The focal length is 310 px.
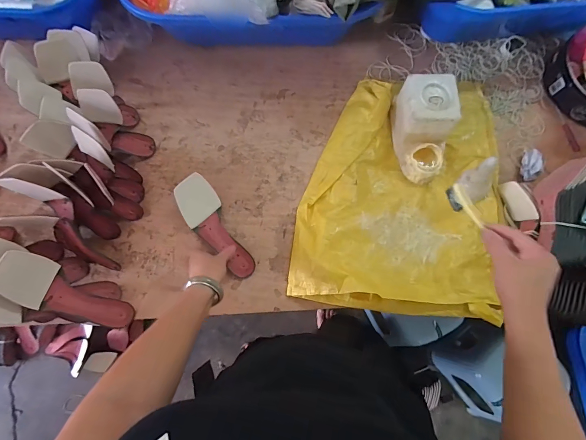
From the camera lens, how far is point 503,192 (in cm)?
69.0

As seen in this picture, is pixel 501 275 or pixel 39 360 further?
pixel 39 360

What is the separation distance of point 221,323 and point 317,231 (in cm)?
88.7

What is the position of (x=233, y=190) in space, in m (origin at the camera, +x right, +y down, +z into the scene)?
(-0.139, -0.069, 0.721)

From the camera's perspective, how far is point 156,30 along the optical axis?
30.96 inches

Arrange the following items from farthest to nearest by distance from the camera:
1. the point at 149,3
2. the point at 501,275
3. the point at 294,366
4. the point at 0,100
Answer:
the point at 0,100 → the point at 149,3 → the point at 501,275 → the point at 294,366

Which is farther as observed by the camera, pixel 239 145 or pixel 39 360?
pixel 39 360

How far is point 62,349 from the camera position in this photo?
4.122 ft

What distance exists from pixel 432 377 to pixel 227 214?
1.03 metres

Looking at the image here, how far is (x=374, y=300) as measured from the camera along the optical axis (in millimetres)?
639

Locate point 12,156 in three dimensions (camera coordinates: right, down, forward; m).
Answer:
(-0.678, -0.152, 0.748)

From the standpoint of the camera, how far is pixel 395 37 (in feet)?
2.73

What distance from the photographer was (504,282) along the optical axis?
394 millimetres

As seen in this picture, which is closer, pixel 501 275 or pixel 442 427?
pixel 501 275

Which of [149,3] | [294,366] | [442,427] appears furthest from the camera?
[442,427]

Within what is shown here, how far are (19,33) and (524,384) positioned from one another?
1108 mm

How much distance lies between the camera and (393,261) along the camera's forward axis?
2.129ft

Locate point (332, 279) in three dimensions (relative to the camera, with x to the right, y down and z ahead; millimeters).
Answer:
(76, 115, 597)

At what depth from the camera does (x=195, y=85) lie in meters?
0.79

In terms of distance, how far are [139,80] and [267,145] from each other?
14.77 inches

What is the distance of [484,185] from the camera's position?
2.083 ft

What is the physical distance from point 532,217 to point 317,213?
1.451 ft

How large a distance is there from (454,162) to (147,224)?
0.72 meters
